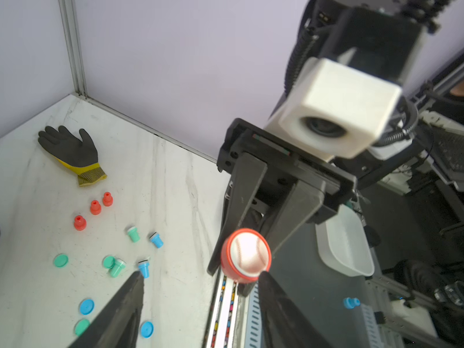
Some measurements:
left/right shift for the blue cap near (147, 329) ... 12.0 cm left
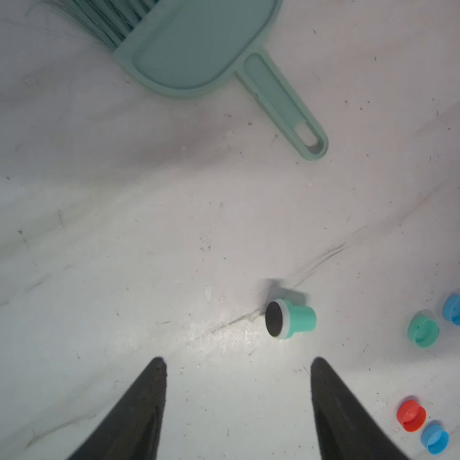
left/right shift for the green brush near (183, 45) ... 3.6 cm left
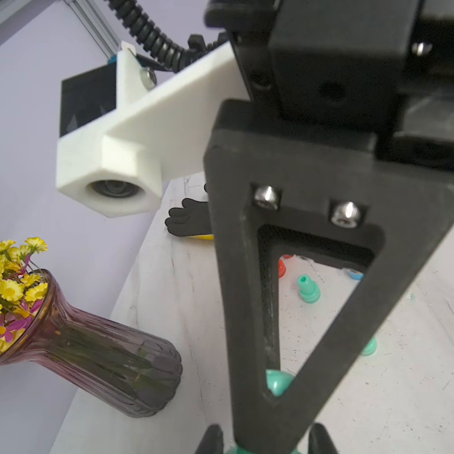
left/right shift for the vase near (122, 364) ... 17.7 cm left
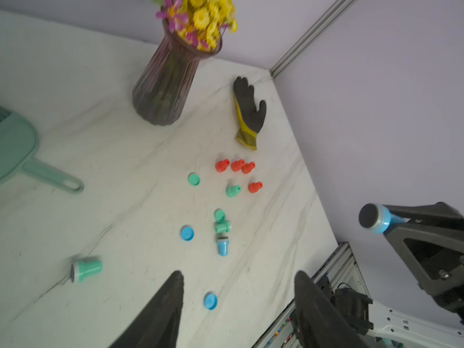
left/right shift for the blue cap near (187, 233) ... 11.3 cm left
